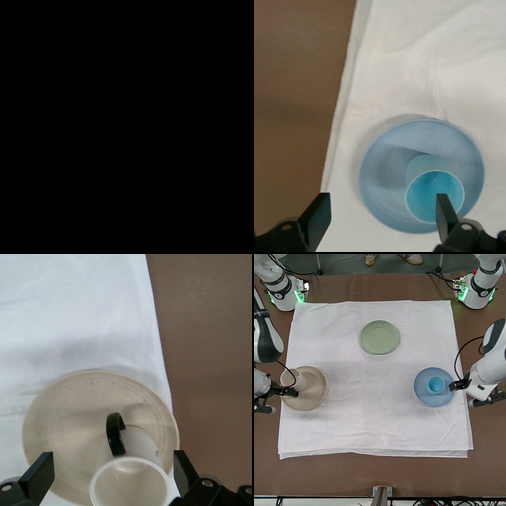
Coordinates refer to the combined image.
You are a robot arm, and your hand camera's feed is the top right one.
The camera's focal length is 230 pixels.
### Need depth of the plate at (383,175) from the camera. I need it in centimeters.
36.4 cm

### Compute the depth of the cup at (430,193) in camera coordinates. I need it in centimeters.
34.5 cm

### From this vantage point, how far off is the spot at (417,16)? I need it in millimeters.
310 mm

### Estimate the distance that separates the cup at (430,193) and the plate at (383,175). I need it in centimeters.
7.9 cm

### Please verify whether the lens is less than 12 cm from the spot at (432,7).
No

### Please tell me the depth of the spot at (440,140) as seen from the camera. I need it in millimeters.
349 mm

